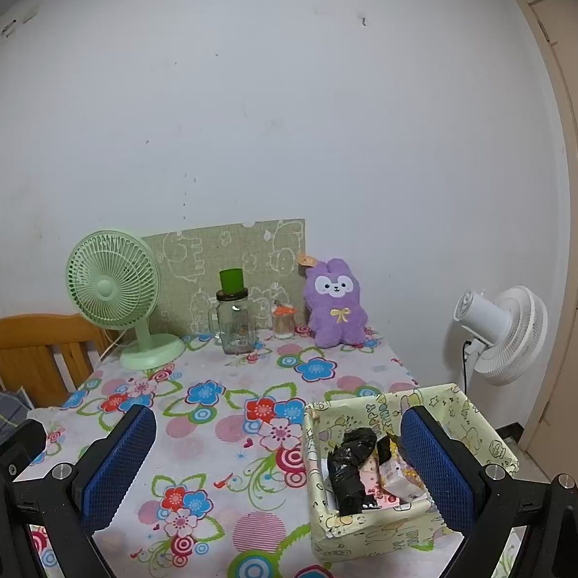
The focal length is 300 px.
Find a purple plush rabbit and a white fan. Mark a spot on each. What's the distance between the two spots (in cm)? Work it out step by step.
Purple plush rabbit: at (332, 290), depth ~ 66.3 cm
White fan: at (508, 329), depth ~ 60.0 cm
Gap across the image ~ 48.6 cm
Depth gap = 66.3 - 60.0 = 6.3 cm
Straight-line distance = sqrt(gap across the image**2 + depth gap**2) = sqrt(48.6**2 + 6.3**2) = 49.0 cm
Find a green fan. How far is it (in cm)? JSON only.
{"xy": [112, 274], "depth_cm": 50.1}
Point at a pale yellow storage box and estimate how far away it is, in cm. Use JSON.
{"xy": [380, 531], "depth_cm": 18.4}
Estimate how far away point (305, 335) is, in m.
0.73
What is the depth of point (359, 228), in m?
0.71
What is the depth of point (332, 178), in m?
0.66
